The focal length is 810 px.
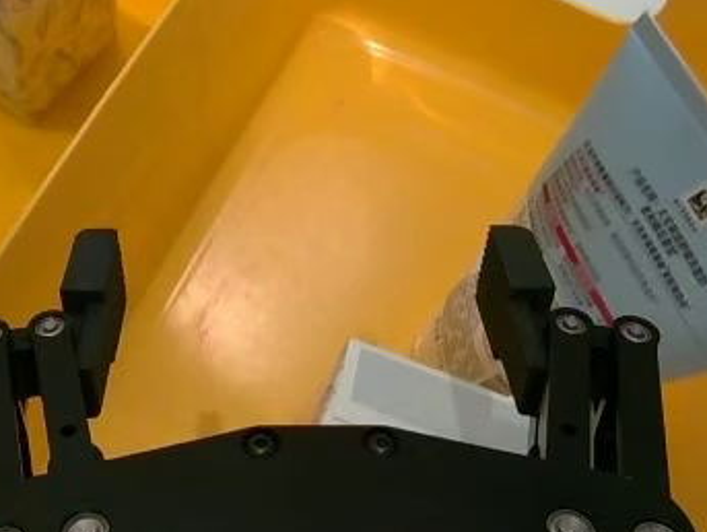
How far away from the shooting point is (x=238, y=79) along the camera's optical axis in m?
0.308

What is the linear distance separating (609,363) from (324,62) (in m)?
0.237

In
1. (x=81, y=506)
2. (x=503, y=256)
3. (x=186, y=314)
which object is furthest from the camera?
(x=186, y=314)

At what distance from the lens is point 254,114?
1.138 feet

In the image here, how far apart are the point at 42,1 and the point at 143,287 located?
0.111 m

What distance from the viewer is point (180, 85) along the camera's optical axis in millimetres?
255

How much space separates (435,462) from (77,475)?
53 mm

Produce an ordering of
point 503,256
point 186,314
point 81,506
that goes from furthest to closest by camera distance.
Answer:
point 186,314 → point 503,256 → point 81,506

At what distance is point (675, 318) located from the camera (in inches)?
7.97

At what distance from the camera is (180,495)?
11.4cm

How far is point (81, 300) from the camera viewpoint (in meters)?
0.162

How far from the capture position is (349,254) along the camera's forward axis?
33.5 centimetres

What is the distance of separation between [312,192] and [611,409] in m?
0.205

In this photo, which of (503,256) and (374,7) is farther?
(374,7)

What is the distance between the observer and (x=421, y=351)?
1.034 ft

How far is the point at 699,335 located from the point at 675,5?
0.522 feet

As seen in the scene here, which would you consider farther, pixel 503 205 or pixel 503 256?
pixel 503 205

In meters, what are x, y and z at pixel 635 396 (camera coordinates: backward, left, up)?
(-0.155, -0.050, -0.023)

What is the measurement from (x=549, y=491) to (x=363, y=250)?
222 millimetres

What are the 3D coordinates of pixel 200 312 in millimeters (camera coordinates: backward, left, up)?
(-314, 60, -18)

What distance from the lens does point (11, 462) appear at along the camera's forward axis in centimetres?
13.5

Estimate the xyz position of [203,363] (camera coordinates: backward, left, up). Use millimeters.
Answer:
(-308, 58, -37)

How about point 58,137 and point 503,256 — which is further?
point 58,137
